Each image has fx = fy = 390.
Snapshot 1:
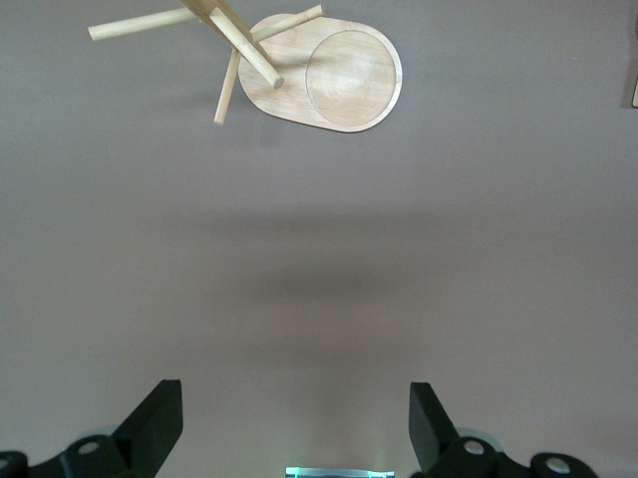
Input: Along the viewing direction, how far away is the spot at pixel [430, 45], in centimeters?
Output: The camera is 49.7 cm from the spot at pixel [430, 45].
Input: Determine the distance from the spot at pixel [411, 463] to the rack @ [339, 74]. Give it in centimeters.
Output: 65.0 cm or so.
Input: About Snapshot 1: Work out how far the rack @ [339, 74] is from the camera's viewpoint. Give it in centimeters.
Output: 50.8 cm or so.
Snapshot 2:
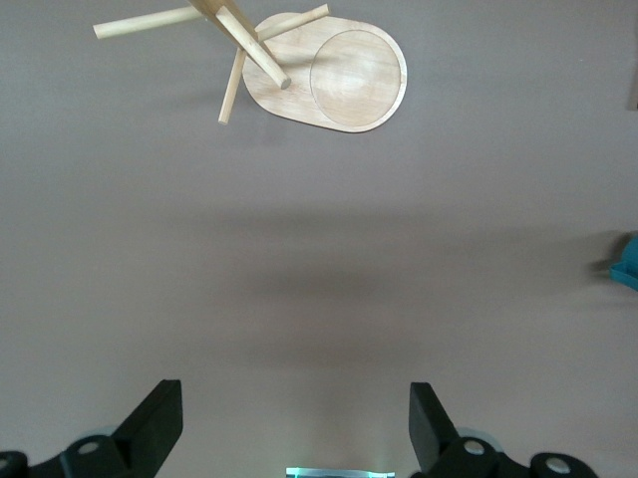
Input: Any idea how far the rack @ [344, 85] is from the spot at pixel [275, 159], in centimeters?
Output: It's about 13.7 cm.
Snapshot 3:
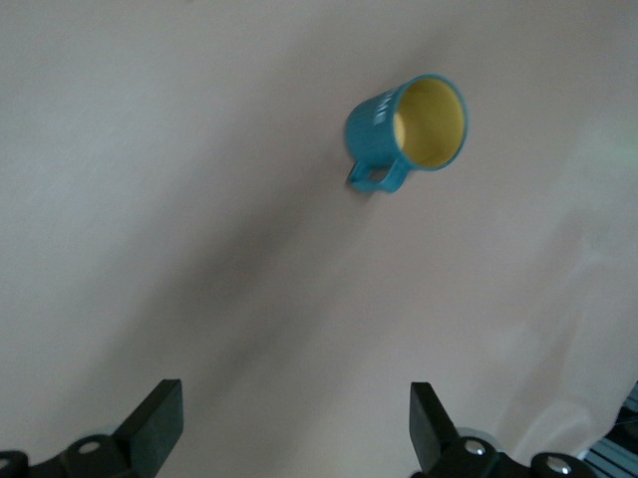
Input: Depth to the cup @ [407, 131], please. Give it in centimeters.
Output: Somewhere near 39.4 cm.
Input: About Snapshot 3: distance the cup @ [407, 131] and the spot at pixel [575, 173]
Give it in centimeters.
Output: Roughly 32.4 cm in a straight line.
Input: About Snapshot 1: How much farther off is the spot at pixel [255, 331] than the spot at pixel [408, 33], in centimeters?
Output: The spot at pixel [255, 331] is 12.1 cm farther back.
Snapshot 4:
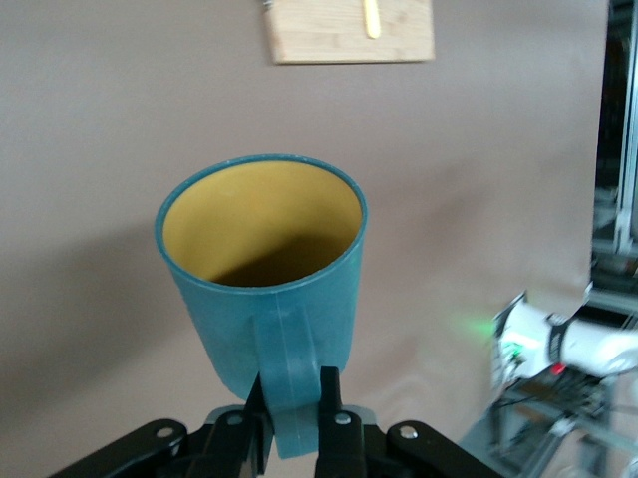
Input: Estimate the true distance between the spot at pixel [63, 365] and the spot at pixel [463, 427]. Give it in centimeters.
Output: That's roughly 93.9 cm.
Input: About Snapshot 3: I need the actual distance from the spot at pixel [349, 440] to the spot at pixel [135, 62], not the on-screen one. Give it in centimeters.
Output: Roughly 44.4 cm in a straight line.
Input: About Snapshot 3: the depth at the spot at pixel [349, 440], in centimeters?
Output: Estimated at 45.0 cm.
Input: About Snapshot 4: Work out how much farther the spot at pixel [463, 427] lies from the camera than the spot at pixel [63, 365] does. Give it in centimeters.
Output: Roughly 60.3 cm.
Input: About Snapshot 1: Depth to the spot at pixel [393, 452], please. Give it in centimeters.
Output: The camera is 67.2 cm from the spot at pixel [393, 452].
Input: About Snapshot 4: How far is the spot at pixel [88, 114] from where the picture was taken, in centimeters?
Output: I'd say 37.1 cm.
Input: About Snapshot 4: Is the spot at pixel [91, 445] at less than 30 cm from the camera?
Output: nope
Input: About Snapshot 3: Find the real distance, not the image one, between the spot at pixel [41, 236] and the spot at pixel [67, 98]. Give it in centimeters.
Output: The distance is about 11.1 cm.
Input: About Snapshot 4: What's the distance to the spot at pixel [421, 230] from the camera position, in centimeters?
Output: 75.0 cm or so.
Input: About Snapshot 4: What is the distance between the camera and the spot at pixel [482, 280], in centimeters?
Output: Close to 94.2 cm.
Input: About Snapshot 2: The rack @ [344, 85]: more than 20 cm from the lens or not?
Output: yep
